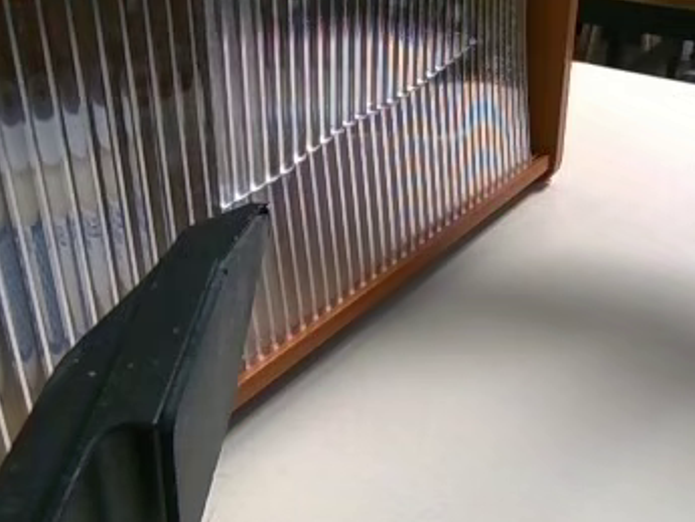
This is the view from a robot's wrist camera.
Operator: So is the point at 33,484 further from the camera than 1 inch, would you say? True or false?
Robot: true
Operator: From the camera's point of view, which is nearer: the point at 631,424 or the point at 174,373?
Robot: The point at 174,373.
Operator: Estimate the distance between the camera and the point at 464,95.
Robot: 14.2 inches or so.
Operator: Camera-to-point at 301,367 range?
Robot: 13.0 inches.
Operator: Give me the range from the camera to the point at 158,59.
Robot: About 8.8 inches.
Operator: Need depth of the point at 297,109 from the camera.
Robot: 10.8 inches, roughly.
